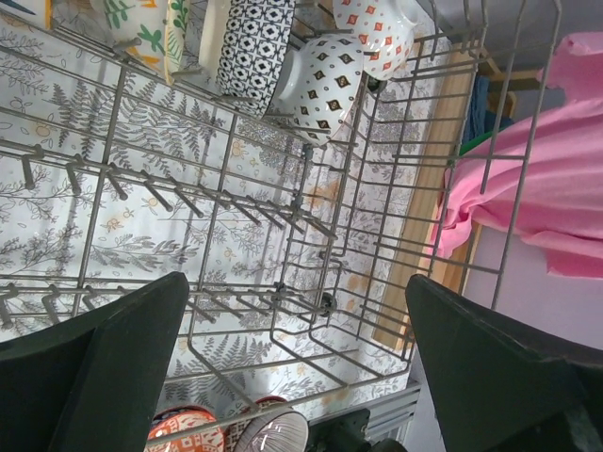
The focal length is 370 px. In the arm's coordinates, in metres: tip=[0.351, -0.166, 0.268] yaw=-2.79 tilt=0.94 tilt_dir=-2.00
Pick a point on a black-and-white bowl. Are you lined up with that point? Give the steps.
Black-and-white bowl: at (258, 27)
Where the gripper would land if lowered vertically: (94, 196)
Gap right in the picture ≈ 0.089 m
Gap up in the picture ≈ 0.130 m
Picture right, in the arm's axes = (cos(yaw), sin(yaw)) = (cos(-2.79), sin(-2.79)) = (-0.939, -0.344)
Picture up, in the arm's axes = (-sin(yaw), cos(yaw)) = (0.344, -0.939)
Move = gap right × picture right + gap up × picture up = 0.089 × (-0.939, -0.344) + 0.130 × (0.344, -0.939) = (-0.039, -0.153) m
Goal = tip + move = (0.351, -0.166) + (-0.039, -0.153) = (0.312, -0.319) m
Distance to move = √((-0.039)² + (-0.153)²) = 0.158 m
Lined up (within 0.02 m)? 0.158 ≥ 0.02, so no
